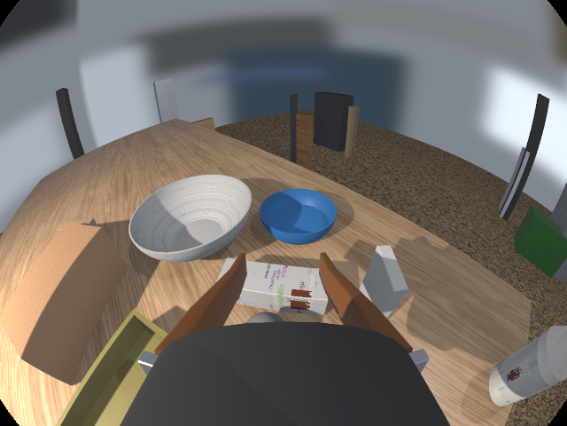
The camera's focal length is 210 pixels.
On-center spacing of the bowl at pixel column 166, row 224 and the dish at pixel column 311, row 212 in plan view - 15.1 centimeters
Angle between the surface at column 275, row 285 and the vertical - 90°
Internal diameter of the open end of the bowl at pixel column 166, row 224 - 17.2 centimeters
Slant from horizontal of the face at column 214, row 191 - 52°
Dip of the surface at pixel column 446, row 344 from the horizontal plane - 0°
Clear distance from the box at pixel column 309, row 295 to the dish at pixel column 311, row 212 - 5.2 centimeters
